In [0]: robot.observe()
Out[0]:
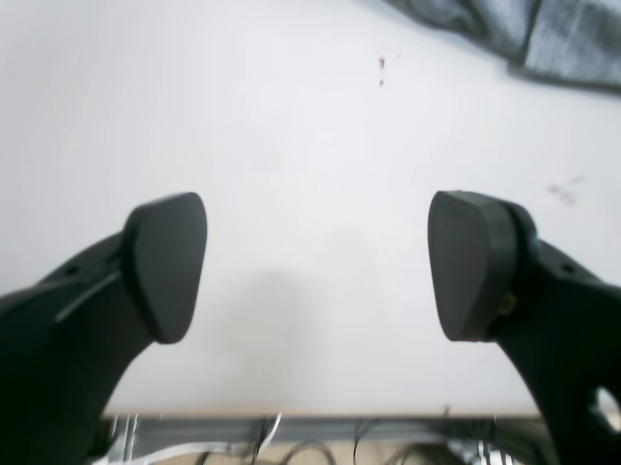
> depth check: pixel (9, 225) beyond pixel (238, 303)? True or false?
true
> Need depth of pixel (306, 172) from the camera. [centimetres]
19.3cm
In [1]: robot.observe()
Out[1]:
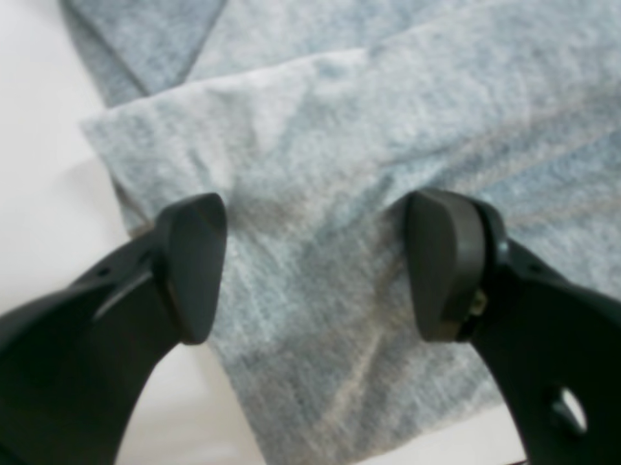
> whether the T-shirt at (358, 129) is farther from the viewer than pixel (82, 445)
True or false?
true
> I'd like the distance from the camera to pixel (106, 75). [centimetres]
11.7cm
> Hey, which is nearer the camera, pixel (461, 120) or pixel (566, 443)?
pixel (566, 443)
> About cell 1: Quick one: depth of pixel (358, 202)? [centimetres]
10.3cm
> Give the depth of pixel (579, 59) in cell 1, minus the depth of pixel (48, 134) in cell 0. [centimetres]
-12.7cm
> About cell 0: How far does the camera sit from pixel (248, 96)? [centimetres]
21.7cm
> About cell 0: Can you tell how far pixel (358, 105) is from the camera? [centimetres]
20.7cm
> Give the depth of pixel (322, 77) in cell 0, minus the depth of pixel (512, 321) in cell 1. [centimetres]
14.4cm
